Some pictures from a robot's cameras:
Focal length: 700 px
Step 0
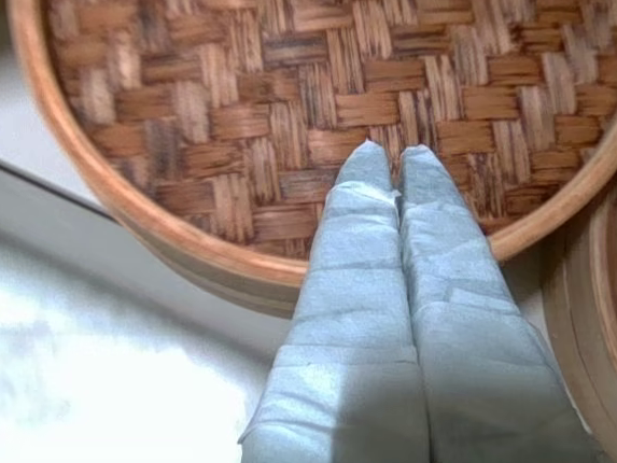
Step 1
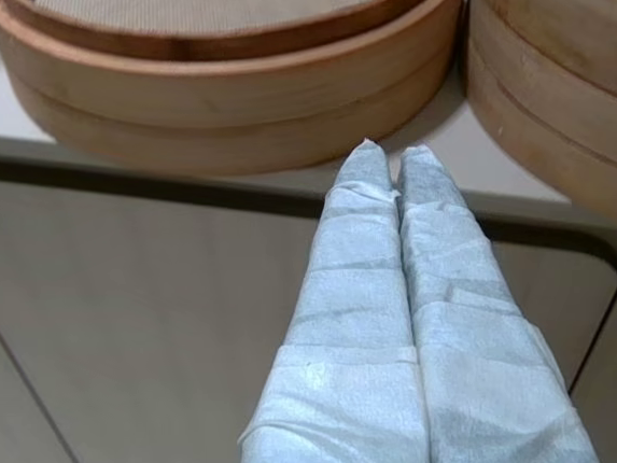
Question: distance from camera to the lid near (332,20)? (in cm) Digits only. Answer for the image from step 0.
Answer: 27.9

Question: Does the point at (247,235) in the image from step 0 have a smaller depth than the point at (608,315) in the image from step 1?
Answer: yes

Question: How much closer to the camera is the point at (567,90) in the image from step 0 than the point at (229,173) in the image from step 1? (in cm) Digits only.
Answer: 5.2

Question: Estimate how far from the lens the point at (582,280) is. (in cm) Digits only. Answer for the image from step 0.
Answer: 29.5

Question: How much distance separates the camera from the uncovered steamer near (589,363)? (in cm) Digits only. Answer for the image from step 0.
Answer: 29.9

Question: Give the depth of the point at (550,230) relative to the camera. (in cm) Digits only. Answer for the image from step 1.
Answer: 33.4

